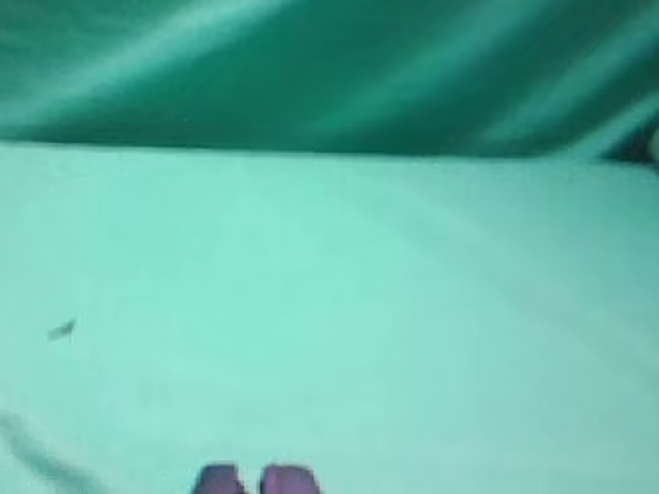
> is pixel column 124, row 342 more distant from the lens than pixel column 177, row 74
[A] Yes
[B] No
B
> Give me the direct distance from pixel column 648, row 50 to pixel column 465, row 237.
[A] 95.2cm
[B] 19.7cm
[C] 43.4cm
B
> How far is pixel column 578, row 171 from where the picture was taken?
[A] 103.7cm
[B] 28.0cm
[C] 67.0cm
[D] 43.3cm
C
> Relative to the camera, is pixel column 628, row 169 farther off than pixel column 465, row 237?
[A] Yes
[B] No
A
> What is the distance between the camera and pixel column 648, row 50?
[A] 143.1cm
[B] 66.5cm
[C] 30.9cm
B
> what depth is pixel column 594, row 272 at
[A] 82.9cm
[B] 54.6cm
B
